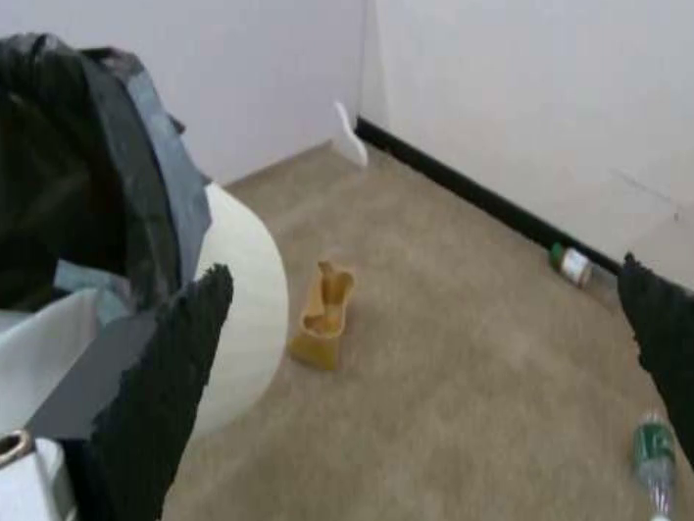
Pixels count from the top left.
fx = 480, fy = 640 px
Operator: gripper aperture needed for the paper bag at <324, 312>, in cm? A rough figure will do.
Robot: 7 centimeters
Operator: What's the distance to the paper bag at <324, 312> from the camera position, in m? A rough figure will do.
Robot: 0.86 meters
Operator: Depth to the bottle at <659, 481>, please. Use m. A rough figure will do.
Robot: 0.73 meters
